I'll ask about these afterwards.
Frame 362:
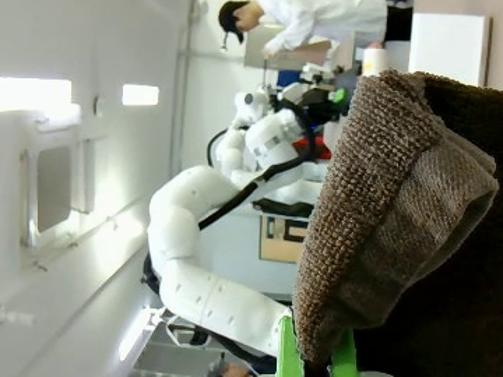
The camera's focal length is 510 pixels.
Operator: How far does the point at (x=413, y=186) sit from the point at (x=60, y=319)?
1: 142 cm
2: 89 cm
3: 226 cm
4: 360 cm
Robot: 4: 360 cm
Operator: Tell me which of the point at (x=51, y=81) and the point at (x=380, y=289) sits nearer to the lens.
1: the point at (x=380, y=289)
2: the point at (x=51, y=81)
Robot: 1: the point at (x=380, y=289)
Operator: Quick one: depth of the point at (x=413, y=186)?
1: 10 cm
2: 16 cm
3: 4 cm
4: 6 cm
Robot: 1: 10 cm
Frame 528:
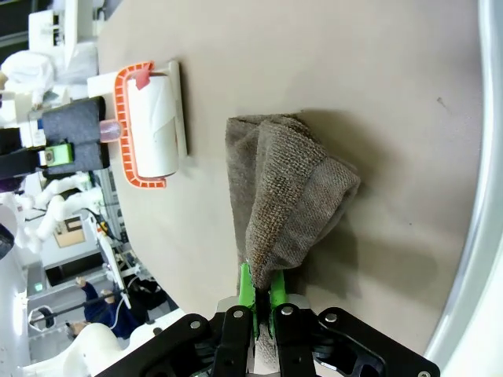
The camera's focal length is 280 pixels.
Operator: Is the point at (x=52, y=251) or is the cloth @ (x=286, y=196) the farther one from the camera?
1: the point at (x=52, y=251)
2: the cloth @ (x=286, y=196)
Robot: 1: the point at (x=52, y=251)
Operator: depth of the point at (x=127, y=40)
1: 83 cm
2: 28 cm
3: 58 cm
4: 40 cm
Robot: 4: 40 cm
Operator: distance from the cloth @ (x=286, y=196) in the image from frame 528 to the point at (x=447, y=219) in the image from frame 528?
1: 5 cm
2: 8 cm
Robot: 2: 8 cm
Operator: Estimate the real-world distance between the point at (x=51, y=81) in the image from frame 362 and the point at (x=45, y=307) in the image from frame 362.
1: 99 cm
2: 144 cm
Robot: 2: 144 cm
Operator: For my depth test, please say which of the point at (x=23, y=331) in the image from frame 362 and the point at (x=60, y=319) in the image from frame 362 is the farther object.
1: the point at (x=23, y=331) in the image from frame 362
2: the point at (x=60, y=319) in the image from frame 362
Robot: 2: the point at (x=60, y=319) in the image from frame 362
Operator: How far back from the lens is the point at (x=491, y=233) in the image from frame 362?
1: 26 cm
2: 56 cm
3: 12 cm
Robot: 3: 12 cm
